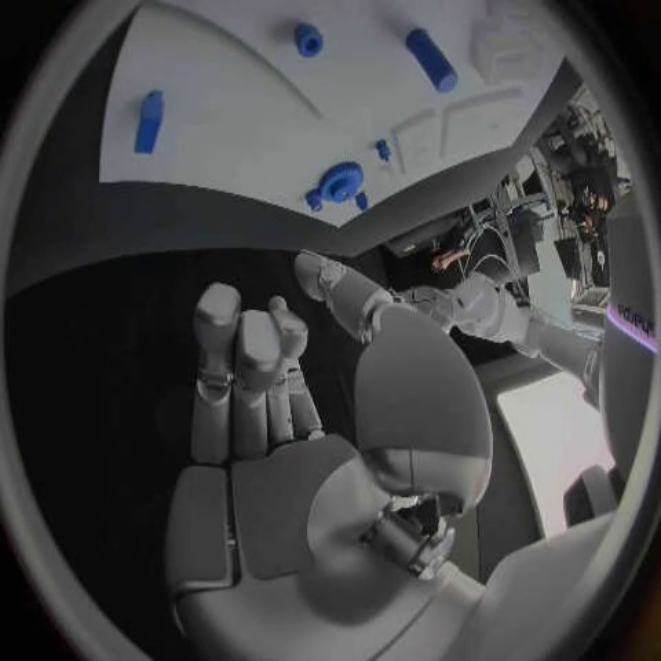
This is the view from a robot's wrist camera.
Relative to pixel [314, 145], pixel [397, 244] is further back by 1337 mm.
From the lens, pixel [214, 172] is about 126 mm away.
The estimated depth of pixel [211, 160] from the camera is 113 mm.
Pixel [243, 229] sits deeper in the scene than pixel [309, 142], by 109 mm.
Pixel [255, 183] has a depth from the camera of 168 mm.
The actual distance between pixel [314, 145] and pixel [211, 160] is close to 97 mm.
